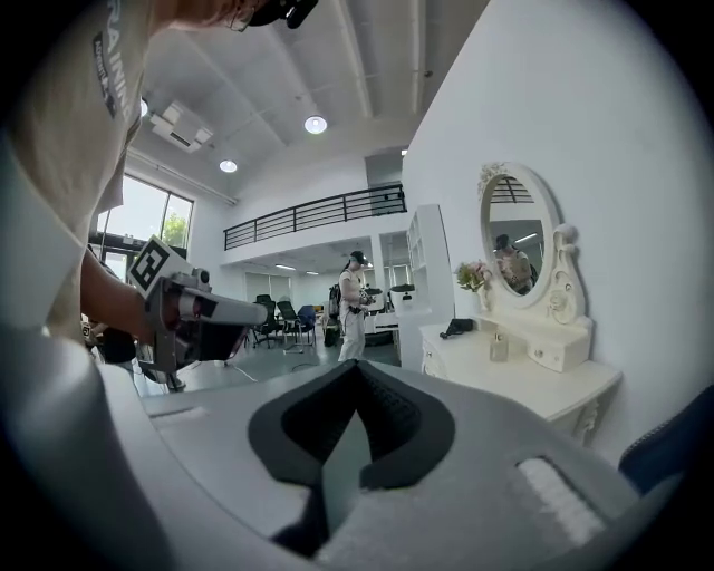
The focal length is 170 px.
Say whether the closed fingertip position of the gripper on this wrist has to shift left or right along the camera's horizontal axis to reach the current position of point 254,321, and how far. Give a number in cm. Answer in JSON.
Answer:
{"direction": "left", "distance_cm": 10.6}

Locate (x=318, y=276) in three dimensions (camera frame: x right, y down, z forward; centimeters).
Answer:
(-133.5, -14.2, 566.9)

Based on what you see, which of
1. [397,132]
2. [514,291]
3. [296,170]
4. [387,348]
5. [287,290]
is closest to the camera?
[514,291]

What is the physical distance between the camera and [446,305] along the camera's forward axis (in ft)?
5.123

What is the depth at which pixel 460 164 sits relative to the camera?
95.5cm

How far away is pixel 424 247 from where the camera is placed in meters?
1.629

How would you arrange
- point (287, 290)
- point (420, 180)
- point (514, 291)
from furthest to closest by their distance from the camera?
point (287, 290) > point (420, 180) > point (514, 291)

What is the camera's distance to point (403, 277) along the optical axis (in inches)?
189.19

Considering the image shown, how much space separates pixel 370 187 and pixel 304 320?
3.551 m

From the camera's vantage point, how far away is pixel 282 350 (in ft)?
9.770

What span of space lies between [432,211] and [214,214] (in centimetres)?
601.7

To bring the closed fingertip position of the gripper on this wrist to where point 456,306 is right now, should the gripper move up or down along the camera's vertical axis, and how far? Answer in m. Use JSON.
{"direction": "down", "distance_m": 0.200}

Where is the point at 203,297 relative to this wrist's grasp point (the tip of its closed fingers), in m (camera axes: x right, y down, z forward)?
(-0.154, -0.035, 0.034)

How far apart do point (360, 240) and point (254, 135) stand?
4.144m

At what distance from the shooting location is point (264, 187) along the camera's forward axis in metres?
4.415

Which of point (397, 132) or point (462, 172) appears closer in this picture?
point (462, 172)

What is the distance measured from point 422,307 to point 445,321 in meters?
0.425

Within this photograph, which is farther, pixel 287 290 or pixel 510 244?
pixel 287 290

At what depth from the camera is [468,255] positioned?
1.142 m

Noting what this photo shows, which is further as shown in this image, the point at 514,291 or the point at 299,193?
the point at 299,193

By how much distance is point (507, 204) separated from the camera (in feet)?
2.047

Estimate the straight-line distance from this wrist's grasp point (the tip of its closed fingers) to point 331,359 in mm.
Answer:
2667

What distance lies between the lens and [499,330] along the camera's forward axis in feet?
2.049

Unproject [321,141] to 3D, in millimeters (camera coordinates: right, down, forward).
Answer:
(-1032, -4022, 4012)

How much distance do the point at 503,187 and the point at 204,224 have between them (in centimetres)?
627.5

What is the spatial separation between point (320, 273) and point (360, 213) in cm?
258.6

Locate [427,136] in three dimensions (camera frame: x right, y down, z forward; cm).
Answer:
(73.5, -150.4, 137.5)
